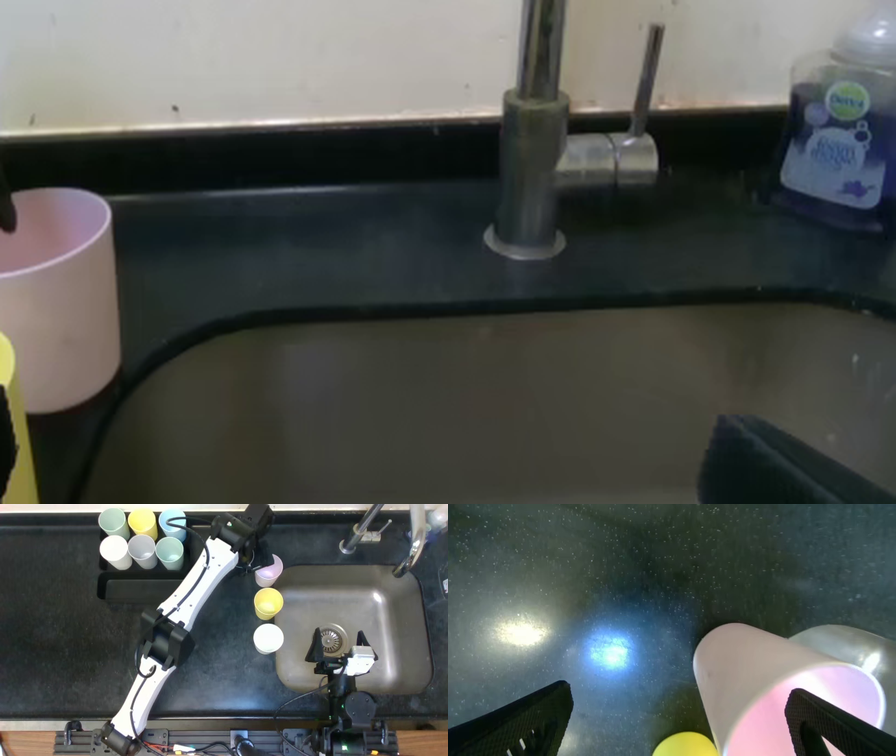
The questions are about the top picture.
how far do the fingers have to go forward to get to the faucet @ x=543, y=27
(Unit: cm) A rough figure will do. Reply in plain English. About 28 centimetres.
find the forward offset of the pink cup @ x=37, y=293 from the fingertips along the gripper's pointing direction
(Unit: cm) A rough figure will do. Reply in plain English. Around 15 centimetres forward.
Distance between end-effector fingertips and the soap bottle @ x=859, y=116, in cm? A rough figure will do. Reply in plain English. My estimate: 41 centimetres.
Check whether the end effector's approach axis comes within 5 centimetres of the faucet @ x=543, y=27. no
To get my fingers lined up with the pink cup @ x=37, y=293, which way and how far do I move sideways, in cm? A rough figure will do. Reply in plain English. Probably 13 centimetres left.
